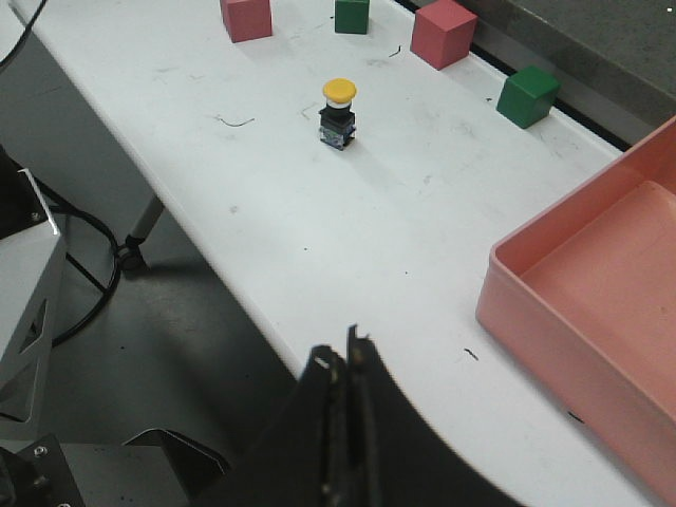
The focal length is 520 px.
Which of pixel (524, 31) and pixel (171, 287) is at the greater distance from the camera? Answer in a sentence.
Of the two, pixel (524, 31) and pixel (171, 287), the farther is pixel (171, 287).
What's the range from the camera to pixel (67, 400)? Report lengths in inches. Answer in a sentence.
From where the picture was taken, pixel (67, 400) is about 47.1 in away.
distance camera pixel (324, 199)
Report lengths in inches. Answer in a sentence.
From the lens, pixel (324, 199) is about 22.9 in away.
